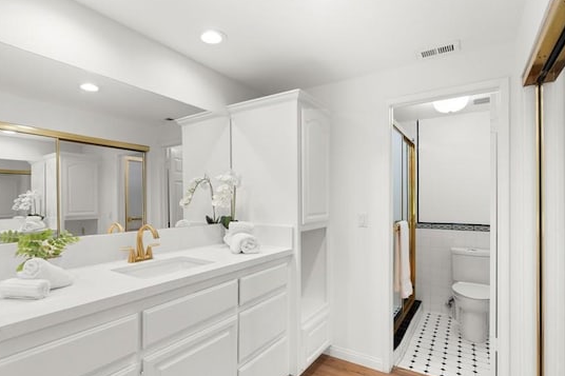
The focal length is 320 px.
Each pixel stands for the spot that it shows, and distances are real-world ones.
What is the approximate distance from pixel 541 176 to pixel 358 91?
1315mm

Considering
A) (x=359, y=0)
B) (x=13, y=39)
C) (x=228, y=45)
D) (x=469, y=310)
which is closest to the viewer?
(x=13, y=39)

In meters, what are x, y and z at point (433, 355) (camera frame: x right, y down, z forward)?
(1.23, 1.37, 2.68)

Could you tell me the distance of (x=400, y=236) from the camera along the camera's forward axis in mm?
3007

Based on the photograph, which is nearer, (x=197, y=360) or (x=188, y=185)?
(x=197, y=360)

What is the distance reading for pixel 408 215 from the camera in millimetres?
3738

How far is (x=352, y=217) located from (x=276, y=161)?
80 centimetres

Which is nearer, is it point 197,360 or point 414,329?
point 197,360

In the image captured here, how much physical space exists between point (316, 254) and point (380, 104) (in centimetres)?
127

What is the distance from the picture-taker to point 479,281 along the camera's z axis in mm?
3384

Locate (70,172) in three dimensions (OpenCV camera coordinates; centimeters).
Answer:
(-106, -8, 156)

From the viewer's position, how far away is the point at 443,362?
8.39ft

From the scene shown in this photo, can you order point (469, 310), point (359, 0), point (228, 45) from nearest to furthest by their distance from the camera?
1. point (359, 0)
2. point (228, 45)
3. point (469, 310)

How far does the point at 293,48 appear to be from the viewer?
7.05ft

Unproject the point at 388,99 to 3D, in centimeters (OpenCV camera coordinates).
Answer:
(78, -65, 248)

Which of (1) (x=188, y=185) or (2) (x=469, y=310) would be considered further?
(2) (x=469, y=310)

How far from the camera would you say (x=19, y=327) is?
33.8 inches

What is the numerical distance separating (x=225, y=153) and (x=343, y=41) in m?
1.10

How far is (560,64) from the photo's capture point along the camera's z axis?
143cm

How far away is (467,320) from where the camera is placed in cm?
296

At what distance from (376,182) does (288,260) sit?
3.02ft

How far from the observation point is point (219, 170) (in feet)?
7.95

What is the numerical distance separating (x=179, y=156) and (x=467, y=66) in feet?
6.54
